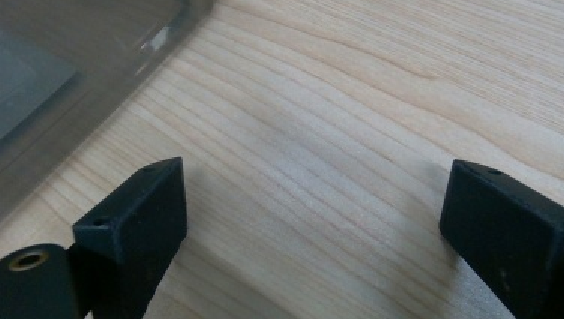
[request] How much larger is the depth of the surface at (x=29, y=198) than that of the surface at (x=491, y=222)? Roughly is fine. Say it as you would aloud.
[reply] three centimetres
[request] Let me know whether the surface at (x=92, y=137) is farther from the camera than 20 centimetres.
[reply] nope
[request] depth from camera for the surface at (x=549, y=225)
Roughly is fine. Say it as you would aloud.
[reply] six centimetres
